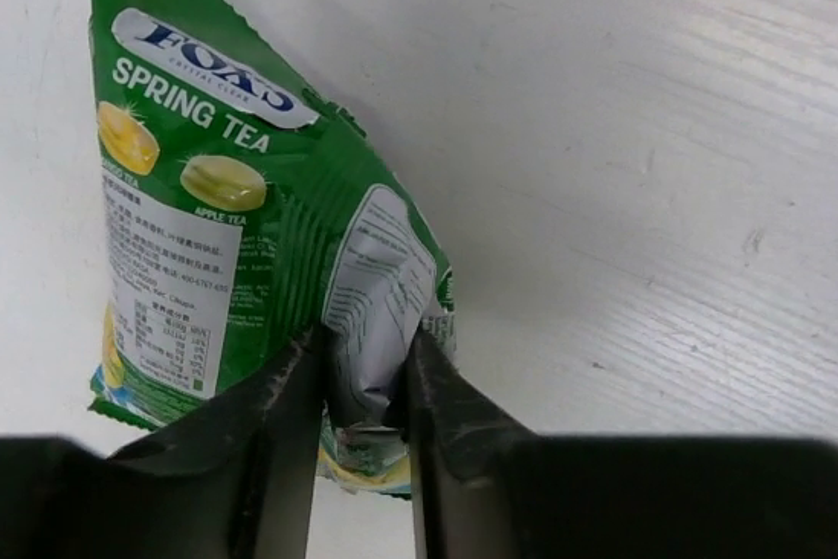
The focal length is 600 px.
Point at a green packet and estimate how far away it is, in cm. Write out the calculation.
Pixel: (261, 223)
Edge pixels: (105, 204), (409, 199)
Span in the image = sqrt((409 - 105)**2 + (204 - 199)**2) = 304 px
Physical span ~ 6.6 cm
Distance = focal length * physical span / span in the image = 600 * 6.6 / 304 = 13.0 cm
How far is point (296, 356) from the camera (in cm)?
11.9
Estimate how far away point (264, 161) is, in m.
0.12
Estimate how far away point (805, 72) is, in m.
0.13
